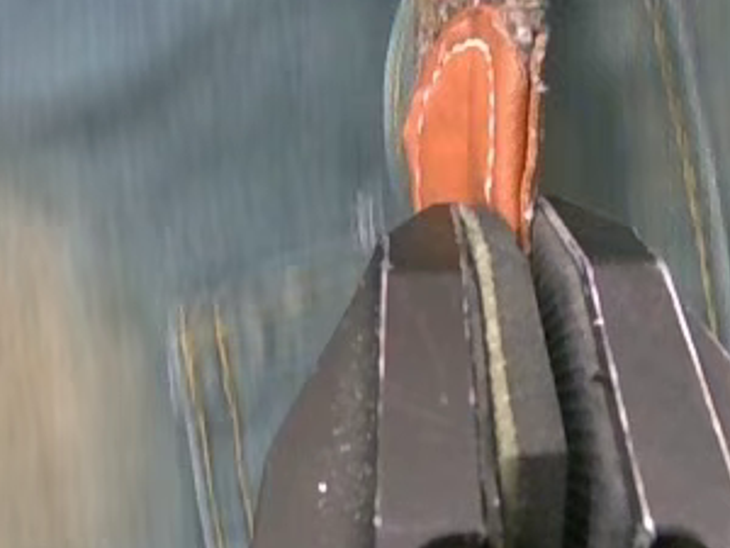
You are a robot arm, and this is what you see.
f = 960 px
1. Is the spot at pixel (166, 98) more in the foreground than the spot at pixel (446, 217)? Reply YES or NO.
NO
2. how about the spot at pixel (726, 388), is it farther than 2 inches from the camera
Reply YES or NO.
YES
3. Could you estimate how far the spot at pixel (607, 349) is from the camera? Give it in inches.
2.7
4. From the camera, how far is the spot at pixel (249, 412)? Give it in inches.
5.7
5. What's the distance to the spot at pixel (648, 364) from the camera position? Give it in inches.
2.7
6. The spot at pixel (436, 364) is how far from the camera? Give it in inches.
2.7
